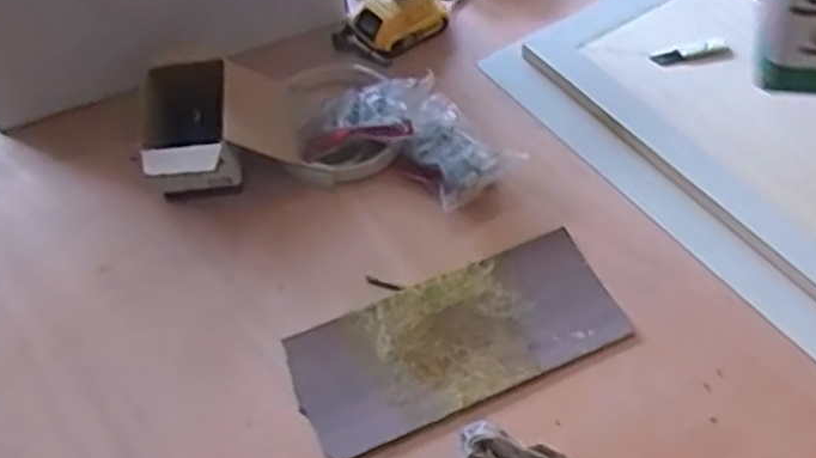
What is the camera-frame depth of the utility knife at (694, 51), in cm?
98.5
